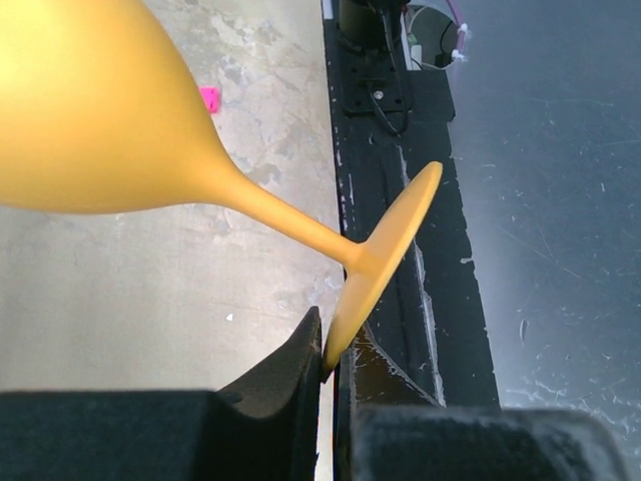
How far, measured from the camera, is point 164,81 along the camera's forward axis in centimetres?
11.9

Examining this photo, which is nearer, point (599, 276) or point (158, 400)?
point (158, 400)

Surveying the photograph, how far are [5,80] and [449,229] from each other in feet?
1.101

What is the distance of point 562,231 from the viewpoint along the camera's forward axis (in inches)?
14.93

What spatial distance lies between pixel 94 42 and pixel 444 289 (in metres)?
0.312

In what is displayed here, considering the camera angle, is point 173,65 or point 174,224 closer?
point 173,65

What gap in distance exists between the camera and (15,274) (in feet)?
1.237

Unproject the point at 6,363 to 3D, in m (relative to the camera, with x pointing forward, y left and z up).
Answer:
(0.351, 0.240, -0.094)

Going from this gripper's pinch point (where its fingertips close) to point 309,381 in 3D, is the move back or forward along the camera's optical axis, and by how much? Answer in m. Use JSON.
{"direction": "back", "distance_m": 0.047}

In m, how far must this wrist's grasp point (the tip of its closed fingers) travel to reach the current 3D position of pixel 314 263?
0.231

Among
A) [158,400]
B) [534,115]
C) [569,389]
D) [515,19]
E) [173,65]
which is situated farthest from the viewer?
[515,19]

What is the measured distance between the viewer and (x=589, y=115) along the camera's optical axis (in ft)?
1.395

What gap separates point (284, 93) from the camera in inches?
17.46

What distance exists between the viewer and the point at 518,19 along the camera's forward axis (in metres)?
0.472

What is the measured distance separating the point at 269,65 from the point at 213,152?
0.362 metres

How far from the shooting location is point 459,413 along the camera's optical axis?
1.30 inches

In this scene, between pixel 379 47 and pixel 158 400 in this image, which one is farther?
pixel 379 47

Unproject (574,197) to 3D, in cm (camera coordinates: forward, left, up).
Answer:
(39.2, -24.5, 4.1)

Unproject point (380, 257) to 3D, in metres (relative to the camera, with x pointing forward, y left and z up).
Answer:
(0.111, -0.016, -0.004)

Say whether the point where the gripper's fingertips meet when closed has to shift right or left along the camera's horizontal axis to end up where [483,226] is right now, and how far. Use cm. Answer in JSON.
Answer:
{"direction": "right", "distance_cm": 14.2}

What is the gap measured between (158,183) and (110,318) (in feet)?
0.913

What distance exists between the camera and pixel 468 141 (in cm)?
41.4

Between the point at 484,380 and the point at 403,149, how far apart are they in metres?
0.220

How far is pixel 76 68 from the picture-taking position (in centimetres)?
10.7

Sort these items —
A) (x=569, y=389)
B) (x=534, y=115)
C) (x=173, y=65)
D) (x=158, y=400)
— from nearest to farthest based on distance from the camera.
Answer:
1. (x=158, y=400)
2. (x=173, y=65)
3. (x=569, y=389)
4. (x=534, y=115)

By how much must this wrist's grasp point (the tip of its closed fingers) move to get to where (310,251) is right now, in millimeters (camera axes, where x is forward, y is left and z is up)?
(234, 14, 17)
